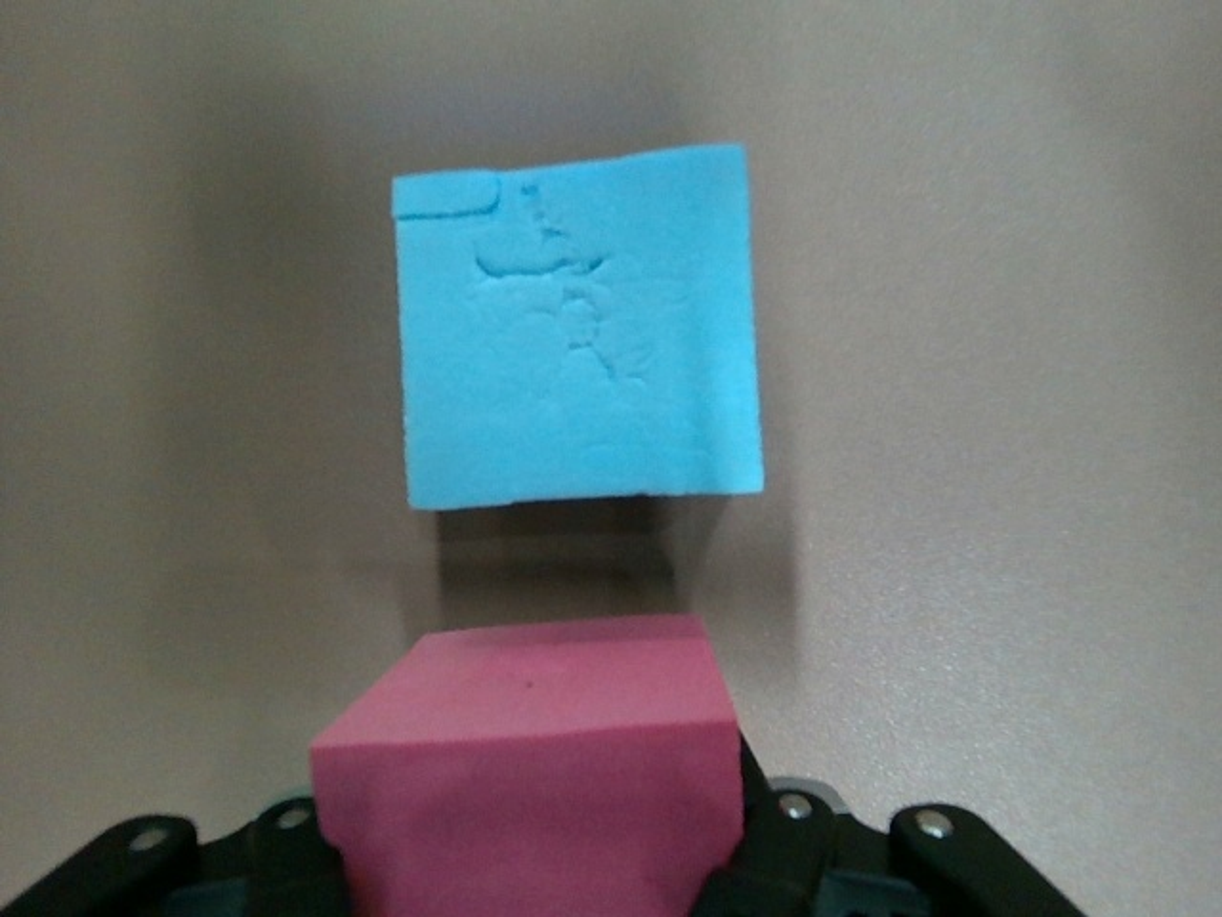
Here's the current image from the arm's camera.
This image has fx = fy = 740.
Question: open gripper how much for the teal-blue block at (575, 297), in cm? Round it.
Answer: approx. 6 centimetres

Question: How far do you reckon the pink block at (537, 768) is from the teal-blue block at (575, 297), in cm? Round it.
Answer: approx. 7 centimetres

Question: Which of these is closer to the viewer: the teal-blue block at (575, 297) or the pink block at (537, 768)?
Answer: the pink block

